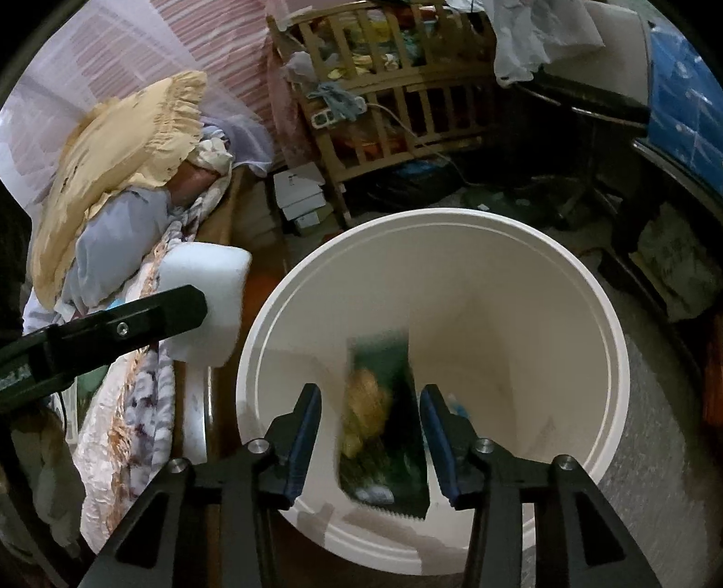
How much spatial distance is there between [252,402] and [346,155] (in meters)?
0.92

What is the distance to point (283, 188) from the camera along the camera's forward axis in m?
1.08

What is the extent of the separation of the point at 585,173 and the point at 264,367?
1163 mm

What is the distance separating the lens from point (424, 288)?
28.9 cm

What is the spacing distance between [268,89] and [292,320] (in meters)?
1.43

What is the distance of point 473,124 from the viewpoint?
2.869ft

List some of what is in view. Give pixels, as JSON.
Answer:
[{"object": "green snack wrapper", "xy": [381, 417]}]

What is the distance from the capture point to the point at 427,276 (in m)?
0.28

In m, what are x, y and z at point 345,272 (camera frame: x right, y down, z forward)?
(-0.015, -0.020, 0.259)

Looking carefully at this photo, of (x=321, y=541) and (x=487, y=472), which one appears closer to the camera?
(x=487, y=472)

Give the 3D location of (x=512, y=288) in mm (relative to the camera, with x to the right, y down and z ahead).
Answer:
(141, -7, 237)

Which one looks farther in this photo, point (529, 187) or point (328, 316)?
point (529, 187)

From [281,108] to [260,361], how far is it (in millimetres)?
1410

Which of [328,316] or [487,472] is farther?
[328,316]

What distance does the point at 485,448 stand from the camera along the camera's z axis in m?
0.07

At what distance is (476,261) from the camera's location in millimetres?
249

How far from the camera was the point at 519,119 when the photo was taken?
2.442ft

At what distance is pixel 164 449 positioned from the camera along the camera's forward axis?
0.15 m
